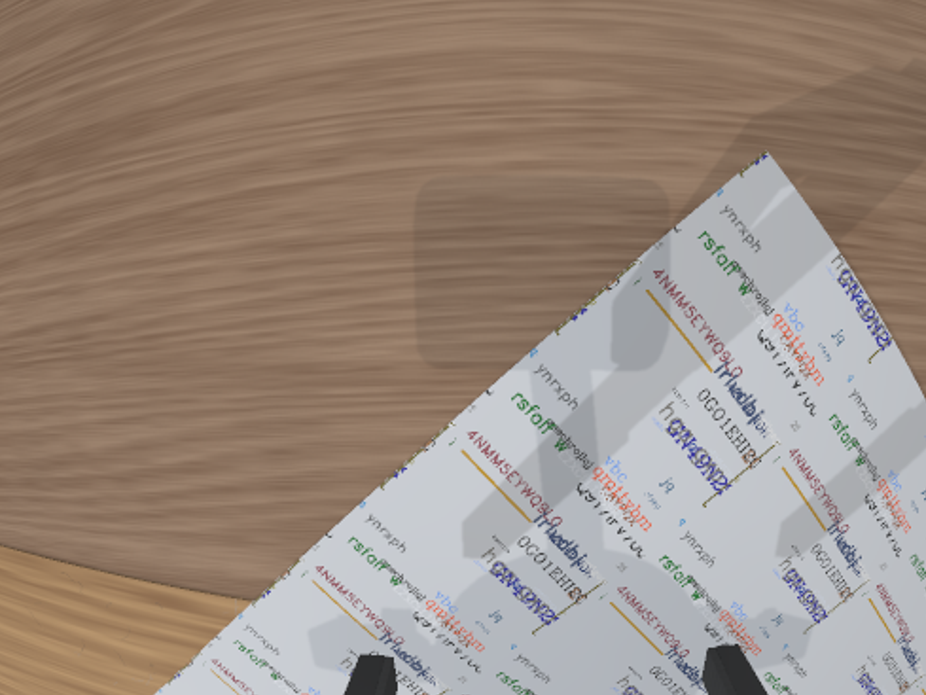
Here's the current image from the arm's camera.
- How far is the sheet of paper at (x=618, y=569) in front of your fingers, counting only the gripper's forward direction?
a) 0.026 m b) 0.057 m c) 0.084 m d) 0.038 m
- a) 0.026 m
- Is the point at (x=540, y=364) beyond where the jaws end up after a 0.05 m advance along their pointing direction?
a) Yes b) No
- b) No
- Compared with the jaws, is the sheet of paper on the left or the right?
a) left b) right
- b) right
